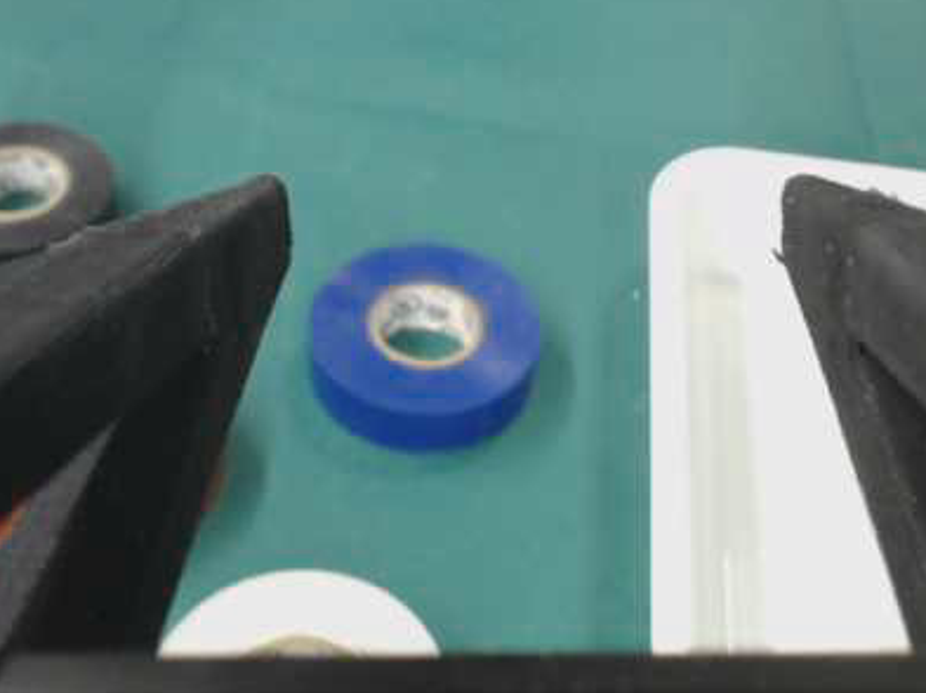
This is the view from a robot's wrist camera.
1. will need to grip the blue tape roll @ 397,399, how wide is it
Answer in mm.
69 mm
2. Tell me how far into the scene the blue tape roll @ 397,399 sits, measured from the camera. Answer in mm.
454 mm
